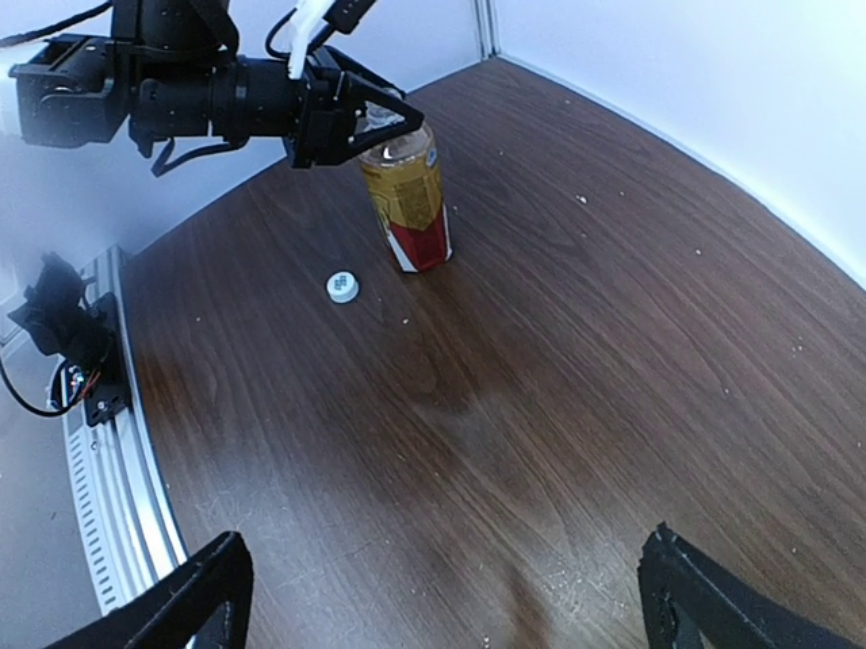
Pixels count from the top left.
- remaining fingertip advance to the white cap at column 344, row 287: 14.2 inches.
- pre-approach fingertip alignment for the bottle at column 401, row 168: Left: 1.3 inches / up: 2.3 inches.
- depth at the bottle at column 401, row 168: 13.8 inches.
- the white cap at column 344, row 287 side relative to gripper (left/right): Left.
